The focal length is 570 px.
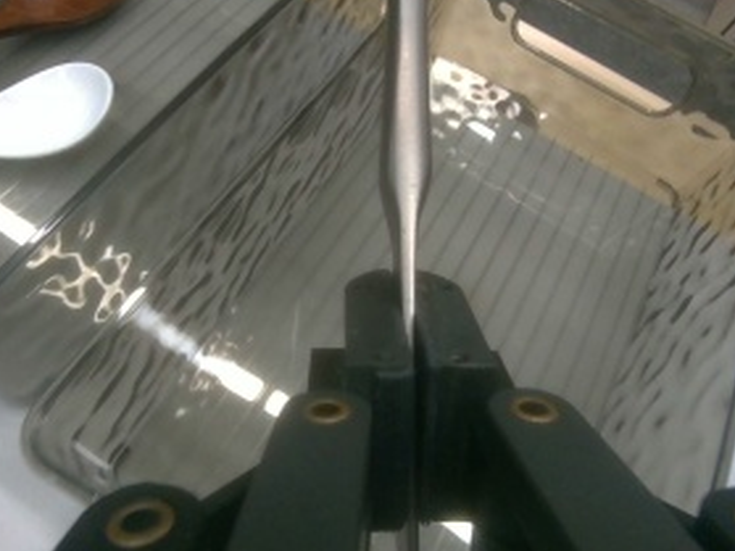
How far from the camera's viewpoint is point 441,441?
0.079 m

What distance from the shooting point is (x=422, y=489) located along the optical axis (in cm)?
8.0

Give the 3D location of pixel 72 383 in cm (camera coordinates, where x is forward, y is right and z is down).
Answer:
(13.2, -7.0, 2.5)

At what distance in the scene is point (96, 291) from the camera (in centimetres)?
18.3

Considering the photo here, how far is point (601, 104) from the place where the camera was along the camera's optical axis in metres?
0.280

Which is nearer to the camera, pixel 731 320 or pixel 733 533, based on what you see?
pixel 733 533

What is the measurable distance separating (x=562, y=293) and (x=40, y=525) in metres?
0.219

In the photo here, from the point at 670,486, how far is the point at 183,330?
0.155 metres

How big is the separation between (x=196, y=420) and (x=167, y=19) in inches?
7.77

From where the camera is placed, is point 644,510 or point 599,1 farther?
point 599,1

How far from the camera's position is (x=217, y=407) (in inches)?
8.07

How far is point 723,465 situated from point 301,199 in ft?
0.534

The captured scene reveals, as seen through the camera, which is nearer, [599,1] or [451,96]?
[599,1]

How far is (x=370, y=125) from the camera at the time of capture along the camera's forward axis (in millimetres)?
266

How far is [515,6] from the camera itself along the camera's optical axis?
10.58 inches

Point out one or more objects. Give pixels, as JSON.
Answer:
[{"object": "utensil", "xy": [404, 106]}]

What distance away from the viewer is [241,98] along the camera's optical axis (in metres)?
0.204

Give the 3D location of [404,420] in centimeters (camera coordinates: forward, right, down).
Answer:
(7.8, 0.5, 2.0)
